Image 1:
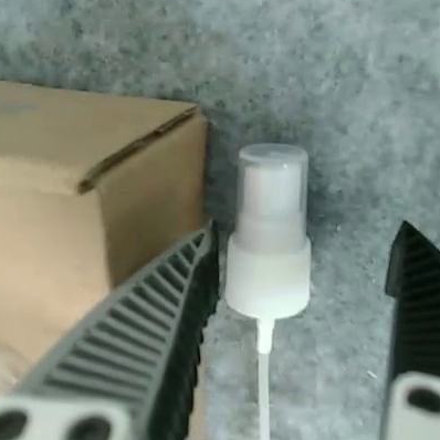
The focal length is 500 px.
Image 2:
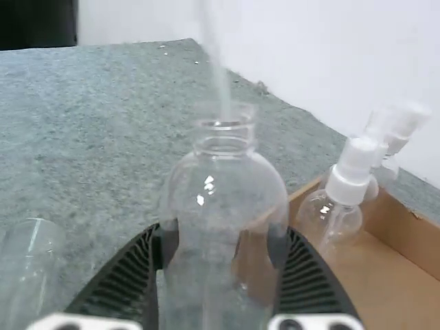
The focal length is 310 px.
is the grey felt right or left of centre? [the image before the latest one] right
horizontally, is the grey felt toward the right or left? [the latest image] left
